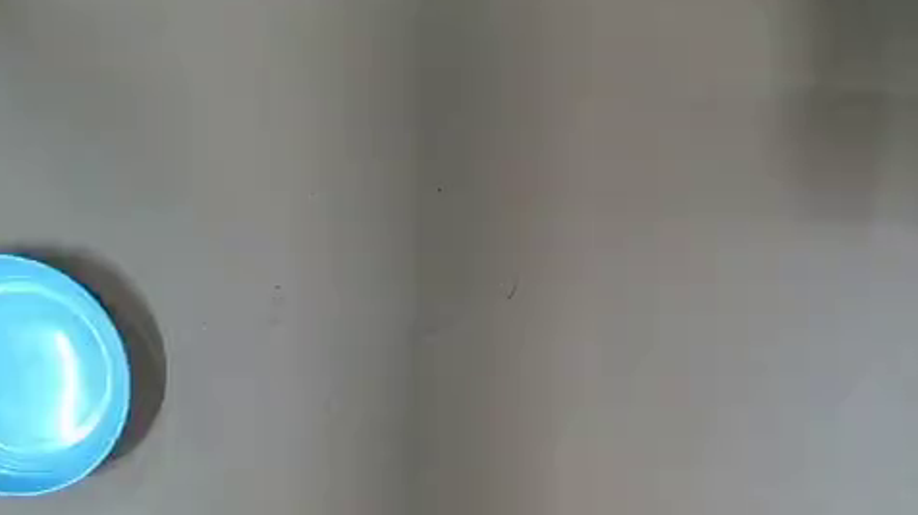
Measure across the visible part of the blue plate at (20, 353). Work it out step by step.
Actual span ~ 19.8 cm
Edge pixels: (22, 259), (22, 494)
Apparent span = 494 - 259 = 235 px
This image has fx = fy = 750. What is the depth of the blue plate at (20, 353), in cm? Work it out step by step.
Depth = focal length * actual span / apparent span = 750 * 19.8 / 235 = 63.2 cm
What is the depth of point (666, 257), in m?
0.60
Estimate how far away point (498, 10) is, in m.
0.58
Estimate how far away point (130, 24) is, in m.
0.59
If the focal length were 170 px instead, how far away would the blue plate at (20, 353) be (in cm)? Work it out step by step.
Depth = focal length * actual span / apparent span = 170 * 19.8 / 235 = 14.3 cm
